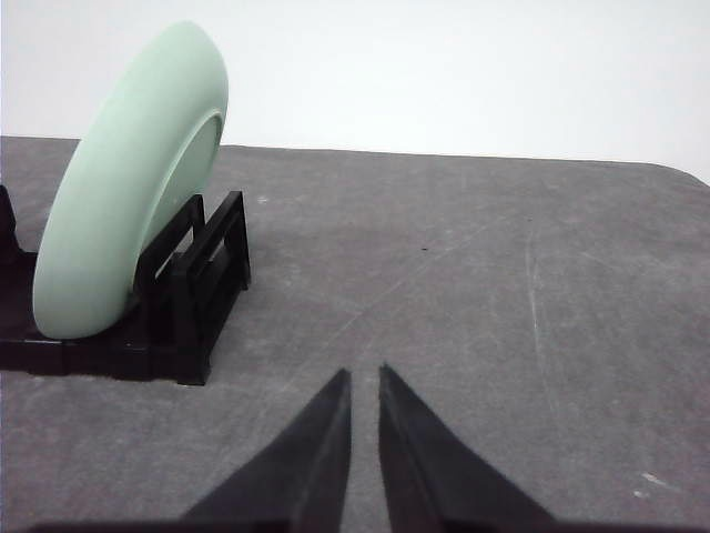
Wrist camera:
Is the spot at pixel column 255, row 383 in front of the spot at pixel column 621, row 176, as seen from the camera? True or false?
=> True.
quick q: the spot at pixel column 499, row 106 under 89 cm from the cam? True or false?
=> True.
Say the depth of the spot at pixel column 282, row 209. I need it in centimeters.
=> Approximately 52.8 cm.
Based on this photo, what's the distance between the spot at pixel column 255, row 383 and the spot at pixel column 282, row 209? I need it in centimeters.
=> Approximately 26.1 cm.
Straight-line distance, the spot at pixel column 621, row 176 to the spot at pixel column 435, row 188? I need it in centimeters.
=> Approximately 26.1 cm.
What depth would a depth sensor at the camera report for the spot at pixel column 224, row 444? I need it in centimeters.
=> Approximately 26.4 cm.
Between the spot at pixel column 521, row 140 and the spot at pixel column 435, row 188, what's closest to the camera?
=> The spot at pixel column 435, row 188.
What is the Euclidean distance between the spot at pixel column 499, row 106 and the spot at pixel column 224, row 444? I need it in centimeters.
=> Approximately 58.0 cm.
